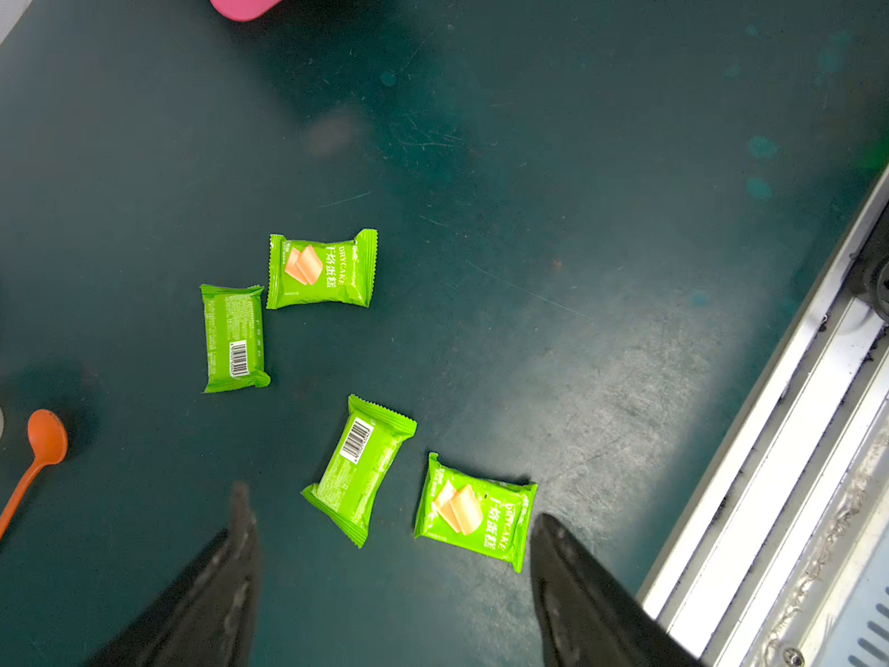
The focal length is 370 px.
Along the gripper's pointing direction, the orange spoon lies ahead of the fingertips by 16.2 centimetres.
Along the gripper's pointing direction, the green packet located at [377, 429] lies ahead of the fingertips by 13.5 centimetres.
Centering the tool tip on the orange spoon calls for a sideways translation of 27.3 centimetres to the left.
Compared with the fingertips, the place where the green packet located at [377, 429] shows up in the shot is higher.
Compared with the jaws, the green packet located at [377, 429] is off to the left.
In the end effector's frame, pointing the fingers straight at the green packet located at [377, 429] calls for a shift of 1.3 centimetres to the left and 8.9 centimetres down.
